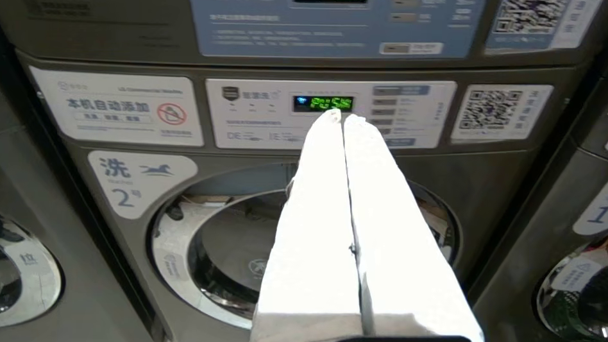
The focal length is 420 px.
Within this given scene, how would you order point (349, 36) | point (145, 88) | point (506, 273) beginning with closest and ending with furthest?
point (349, 36) < point (145, 88) < point (506, 273)

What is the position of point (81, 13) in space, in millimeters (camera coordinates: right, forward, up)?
(-220, 407, 156)

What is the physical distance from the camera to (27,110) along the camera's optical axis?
56.4 centimetres

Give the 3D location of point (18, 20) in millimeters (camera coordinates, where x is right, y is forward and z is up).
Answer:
(-290, 418, 153)

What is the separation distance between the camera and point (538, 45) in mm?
443

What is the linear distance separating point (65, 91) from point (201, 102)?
159mm

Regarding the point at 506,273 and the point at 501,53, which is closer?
the point at 501,53

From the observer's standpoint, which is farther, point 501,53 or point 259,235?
point 259,235

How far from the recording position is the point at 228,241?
2.428 ft

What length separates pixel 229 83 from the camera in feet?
1.520

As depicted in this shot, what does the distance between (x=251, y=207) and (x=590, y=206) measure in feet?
1.648

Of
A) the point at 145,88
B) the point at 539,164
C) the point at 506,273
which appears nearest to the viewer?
the point at 145,88

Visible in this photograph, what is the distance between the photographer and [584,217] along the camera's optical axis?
63.1 cm

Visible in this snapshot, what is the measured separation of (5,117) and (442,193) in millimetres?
608

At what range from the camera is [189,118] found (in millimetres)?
504

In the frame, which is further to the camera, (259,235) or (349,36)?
(259,235)

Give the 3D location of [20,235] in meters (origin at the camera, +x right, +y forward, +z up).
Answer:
(-0.486, 0.720, -0.111)

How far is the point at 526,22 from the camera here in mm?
424

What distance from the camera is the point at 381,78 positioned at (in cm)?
46.1

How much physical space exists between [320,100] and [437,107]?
140mm

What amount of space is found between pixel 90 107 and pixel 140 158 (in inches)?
3.63

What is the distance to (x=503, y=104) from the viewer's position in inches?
19.76

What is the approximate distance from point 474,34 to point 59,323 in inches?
40.27
